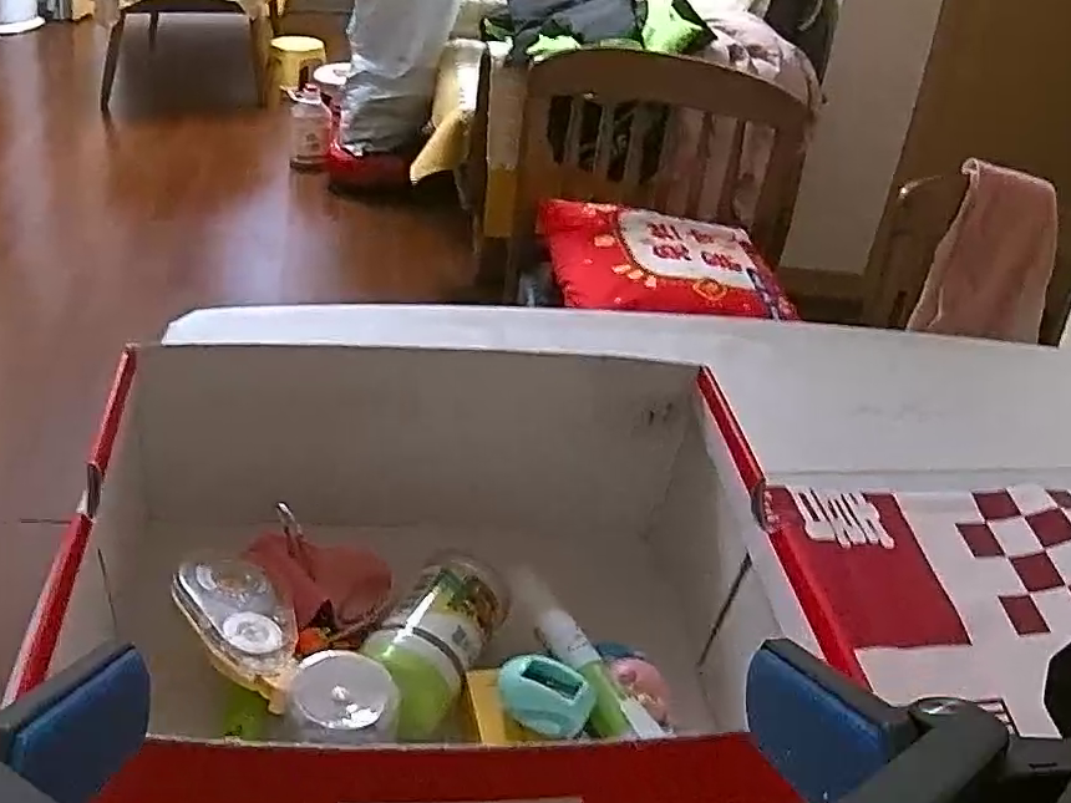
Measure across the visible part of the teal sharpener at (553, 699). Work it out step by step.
Actual size ~ 3.9 cm
Edge pixels: (500, 674), (588, 717)
Apparent size = sqrt((588 - 500)**2 + (717 - 674)**2) = 98 px
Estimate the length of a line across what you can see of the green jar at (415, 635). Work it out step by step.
Actual size ~ 4.3 cm
Edge pixels: (384, 617), (471, 669)
Apparent size = sqrt((471 - 384)**2 + (669 - 617)**2) = 101 px
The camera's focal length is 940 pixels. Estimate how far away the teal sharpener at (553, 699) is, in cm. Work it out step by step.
Depth = focal length * actual size / apparent size = 940 * 3.9 / 98 = 37.4 cm
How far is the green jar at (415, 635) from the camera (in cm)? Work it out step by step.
Depth = focal length * actual size / apparent size = 940 * 4.3 / 101 = 40.0 cm
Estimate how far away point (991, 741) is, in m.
0.085
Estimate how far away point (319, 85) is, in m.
2.943
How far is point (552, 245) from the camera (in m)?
1.338
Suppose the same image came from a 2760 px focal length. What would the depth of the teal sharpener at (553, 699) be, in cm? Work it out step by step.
Depth = focal length * actual size / apparent size = 2760 * 3.9 / 98 = 109.8 cm
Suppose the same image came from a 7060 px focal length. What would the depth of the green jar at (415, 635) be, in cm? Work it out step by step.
Depth = focal length * actual size / apparent size = 7060 * 4.3 / 101 = 300.6 cm
